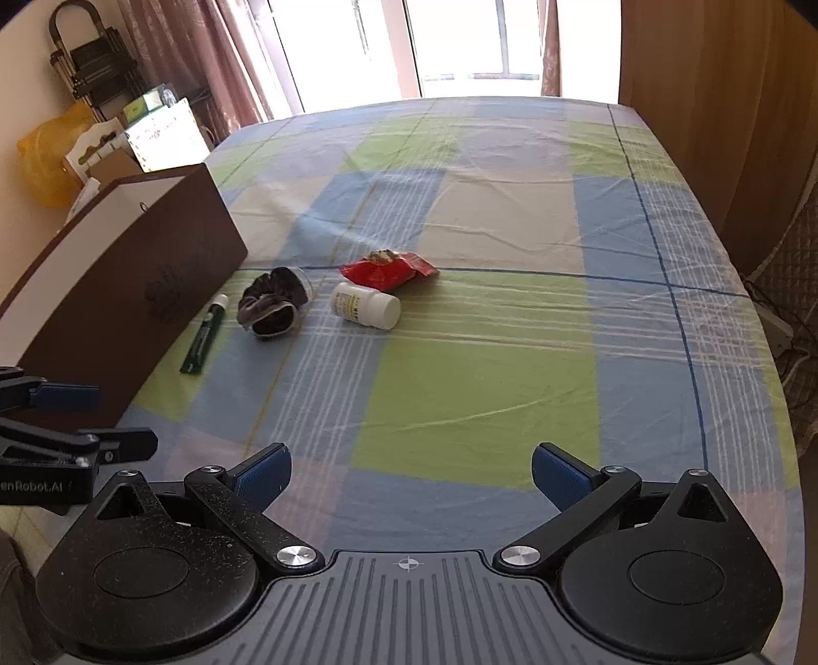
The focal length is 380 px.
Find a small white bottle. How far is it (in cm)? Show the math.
Pixel: (364, 306)
Opposite edges: (331, 294), (399, 316)
Size in pixels = √((399 - 331)² + (316 - 294)²) = 71 px
Real size ≈ 5.4 cm
Distance = focal length × real size / size in pixels = 380 × 5.4 / 71 = 28.9 cm
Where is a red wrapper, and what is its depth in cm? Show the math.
Pixel: (382, 271)
Opposite edges: (381, 250), (395, 288)
Size in pixels = √((395 - 381)² + (288 - 250)²) = 40 px
Real size ≈ 3.2 cm
Distance = focal length × real size / size in pixels = 380 × 3.2 / 40 = 30.4 cm
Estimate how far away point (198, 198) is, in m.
0.299
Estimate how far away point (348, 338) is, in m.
0.289
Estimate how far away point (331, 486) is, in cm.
22.2
